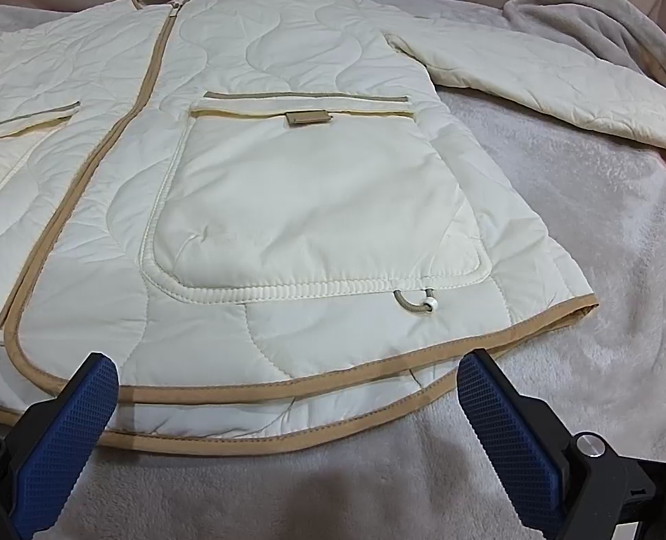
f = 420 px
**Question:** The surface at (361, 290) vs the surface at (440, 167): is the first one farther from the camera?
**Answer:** no

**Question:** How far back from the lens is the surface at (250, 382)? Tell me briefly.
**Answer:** 0.119 m.

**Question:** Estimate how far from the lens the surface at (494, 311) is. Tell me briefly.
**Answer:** 0.137 m, roughly.

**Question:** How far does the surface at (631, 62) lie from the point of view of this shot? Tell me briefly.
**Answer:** Estimated at 0.435 m.

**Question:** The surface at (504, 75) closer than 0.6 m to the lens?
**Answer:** yes

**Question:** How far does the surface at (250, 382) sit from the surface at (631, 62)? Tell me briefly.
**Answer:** Best guess: 0.635 m.

